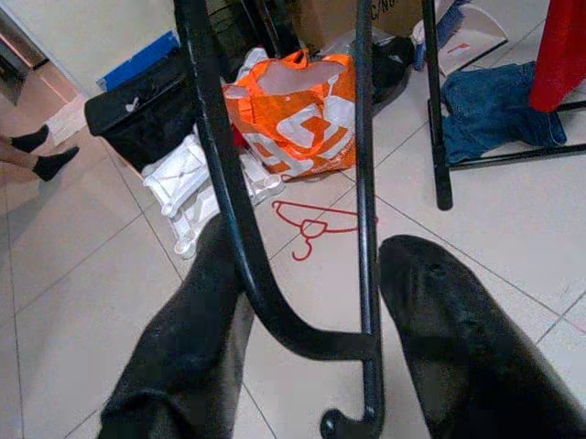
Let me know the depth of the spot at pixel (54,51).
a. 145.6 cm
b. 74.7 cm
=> a
